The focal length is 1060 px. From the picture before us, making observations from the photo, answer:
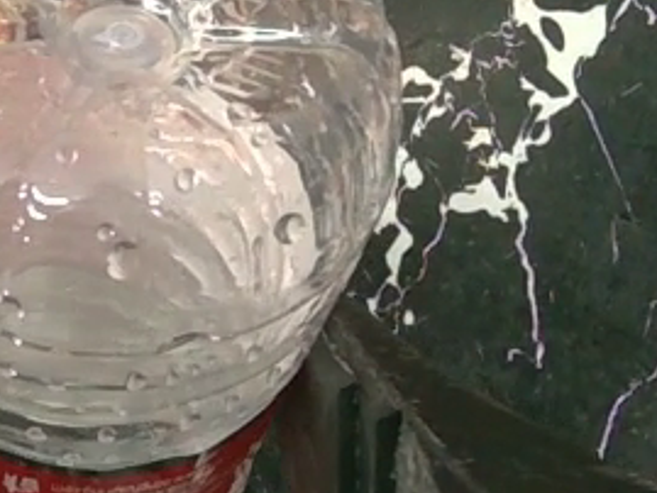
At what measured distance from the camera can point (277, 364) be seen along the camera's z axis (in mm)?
108

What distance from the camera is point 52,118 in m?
0.09

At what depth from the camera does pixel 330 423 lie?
0.10 metres

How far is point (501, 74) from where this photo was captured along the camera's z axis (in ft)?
0.97

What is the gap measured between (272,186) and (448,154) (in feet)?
0.72

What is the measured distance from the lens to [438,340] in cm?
32.2

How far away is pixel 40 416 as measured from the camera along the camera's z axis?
0.330ft

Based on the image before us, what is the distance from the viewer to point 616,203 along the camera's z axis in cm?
28.0

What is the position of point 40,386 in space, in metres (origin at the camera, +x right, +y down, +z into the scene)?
(-0.027, 0.013, 0.097)

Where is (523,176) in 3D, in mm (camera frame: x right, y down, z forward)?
(50, -19, 296)

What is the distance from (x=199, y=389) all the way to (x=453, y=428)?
0.02 meters

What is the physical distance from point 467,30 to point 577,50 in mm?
33

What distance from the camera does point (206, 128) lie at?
0.09 m

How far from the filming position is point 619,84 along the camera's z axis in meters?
0.28

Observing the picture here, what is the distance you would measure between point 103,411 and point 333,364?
0.081 feet

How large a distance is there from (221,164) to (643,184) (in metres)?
0.20

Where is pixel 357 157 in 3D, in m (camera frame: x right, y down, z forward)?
(0.002, -0.009, 0.104)
